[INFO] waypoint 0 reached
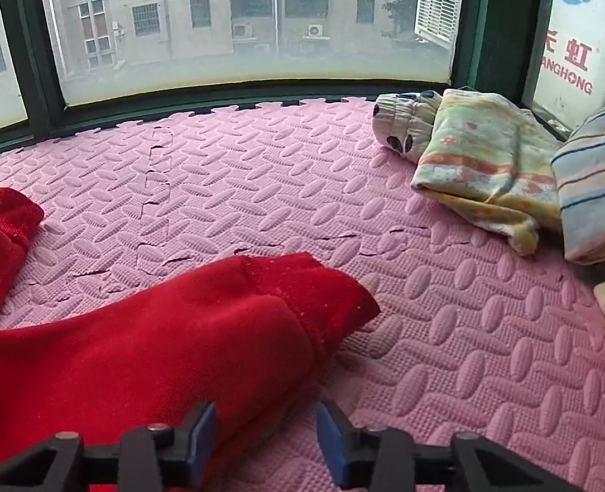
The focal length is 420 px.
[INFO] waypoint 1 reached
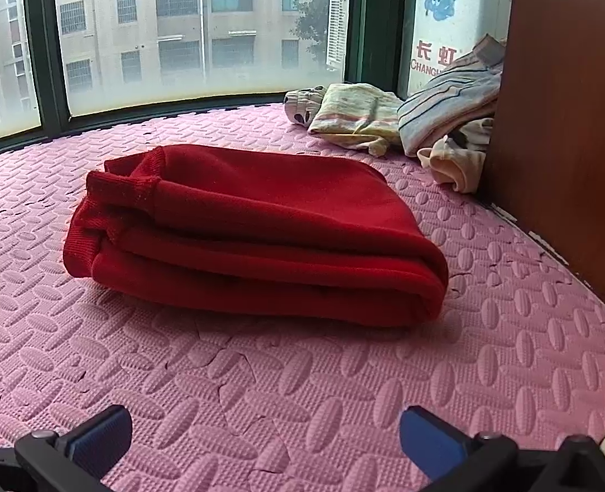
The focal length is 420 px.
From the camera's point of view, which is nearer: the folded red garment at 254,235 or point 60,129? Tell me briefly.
The folded red garment at 254,235 is nearer the lens.
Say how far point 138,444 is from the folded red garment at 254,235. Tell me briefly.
About 13.7 centimeters apart.
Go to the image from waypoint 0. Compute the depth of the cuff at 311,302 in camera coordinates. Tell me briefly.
Approximately 20.0 centimeters.
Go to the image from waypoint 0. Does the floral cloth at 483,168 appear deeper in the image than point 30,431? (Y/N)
Y
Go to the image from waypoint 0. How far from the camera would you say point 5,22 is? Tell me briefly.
36.1 centimeters from the camera.
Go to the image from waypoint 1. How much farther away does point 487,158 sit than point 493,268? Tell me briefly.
Just about 10.7 centimeters.
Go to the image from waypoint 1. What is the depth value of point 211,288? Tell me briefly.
Depth: 24.7 centimeters.
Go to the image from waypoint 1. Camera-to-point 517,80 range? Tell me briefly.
I'd say 37.1 centimeters.
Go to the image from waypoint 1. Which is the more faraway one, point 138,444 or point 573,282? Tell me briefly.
It would be point 573,282.
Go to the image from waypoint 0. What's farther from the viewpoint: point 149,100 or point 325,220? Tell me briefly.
Point 149,100 is deeper.
